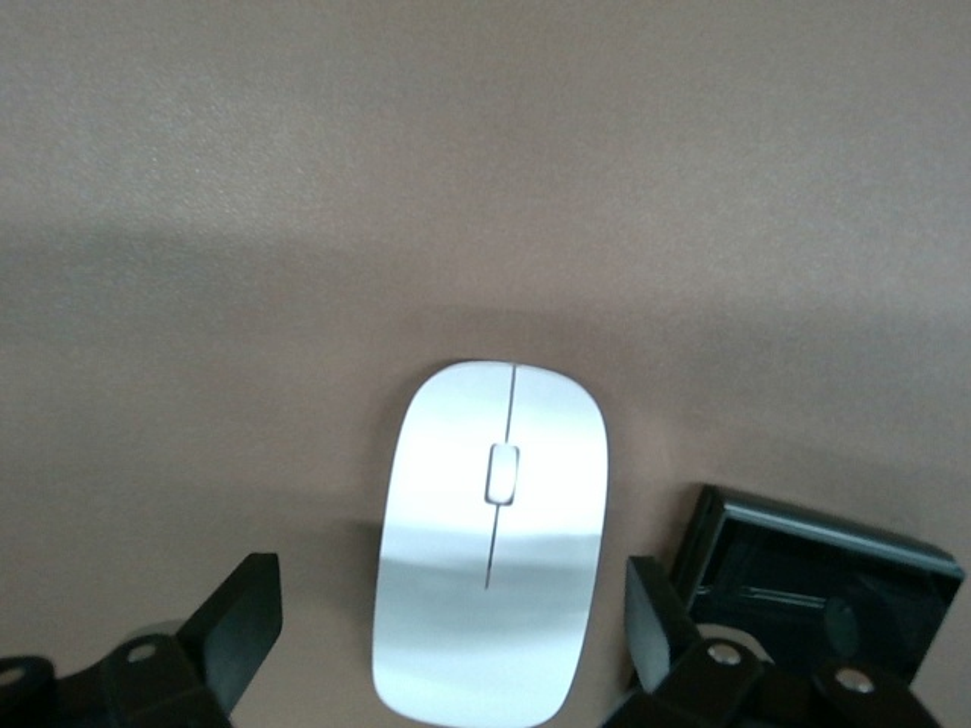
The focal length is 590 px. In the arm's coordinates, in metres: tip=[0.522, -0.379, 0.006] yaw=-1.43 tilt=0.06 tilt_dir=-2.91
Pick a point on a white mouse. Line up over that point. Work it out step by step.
White mouse: pixel (493, 537)
Spot straight below the gripper: (453, 592)
Error right in the image ~ 0.012 m
Error up in the image ~ 0.022 m
Image right, in the arm's axes = (cos(yaw), sin(yaw)) = (cos(-1.43), sin(-1.43)) = (0.140, -0.990)
Image up, in the arm's axes = (-sin(yaw), cos(yaw)) = (0.990, 0.140)
Move = error right * image right + error up * image up = 0.012 * (0.140, -0.990) + 0.022 * (0.990, 0.140) = (0.023, -0.009) m
New position = tip + move = (0.522, -0.379) + (0.023, -0.009) = (0.545, -0.388) m
Distance to move = sqrt(0.023**2 + (-0.009)**2) = 0.025 m
Lined up already (within 0.02 m)? 0.025 >= 0.02, so no
